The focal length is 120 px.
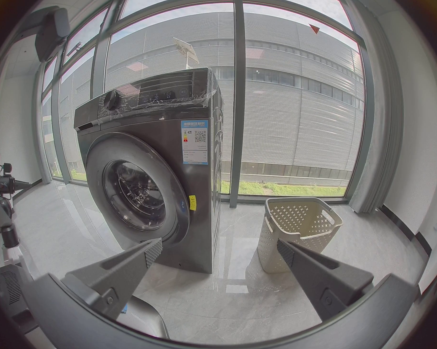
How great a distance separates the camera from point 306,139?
0.932 m

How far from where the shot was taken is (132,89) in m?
0.252

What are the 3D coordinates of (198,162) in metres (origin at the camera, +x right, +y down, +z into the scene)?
(-0.049, -0.030, 0.312)

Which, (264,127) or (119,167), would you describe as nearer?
(119,167)

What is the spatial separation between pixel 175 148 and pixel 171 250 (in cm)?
46.2

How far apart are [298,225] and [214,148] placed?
747 mm

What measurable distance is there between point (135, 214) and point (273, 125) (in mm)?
1100

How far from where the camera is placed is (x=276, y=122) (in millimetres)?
907

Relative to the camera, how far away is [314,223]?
0.607 m

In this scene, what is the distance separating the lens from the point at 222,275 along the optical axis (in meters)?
0.537

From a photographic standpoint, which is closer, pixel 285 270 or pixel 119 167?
pixel 119 167

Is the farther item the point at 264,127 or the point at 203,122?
the point at 264,127

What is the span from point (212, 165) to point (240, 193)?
930mm

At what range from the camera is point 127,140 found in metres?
0.309

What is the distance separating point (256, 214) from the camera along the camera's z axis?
3.359ft

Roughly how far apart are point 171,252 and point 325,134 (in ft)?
4.756

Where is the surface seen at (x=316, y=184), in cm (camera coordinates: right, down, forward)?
(103.2, 10.4, 109.9)

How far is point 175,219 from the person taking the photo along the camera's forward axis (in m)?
0.404

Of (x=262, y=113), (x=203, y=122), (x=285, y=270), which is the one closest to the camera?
(x=203, y=122)

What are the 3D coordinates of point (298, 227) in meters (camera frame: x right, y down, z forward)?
(0.523, 0.343, 0.683)

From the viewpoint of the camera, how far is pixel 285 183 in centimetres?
112.4

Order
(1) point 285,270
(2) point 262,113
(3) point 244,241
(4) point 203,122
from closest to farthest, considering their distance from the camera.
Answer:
(4) point 203,122, (1) point 285,270, (3) point 244,241, (2) point 262,113

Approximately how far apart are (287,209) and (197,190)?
22.49 inches
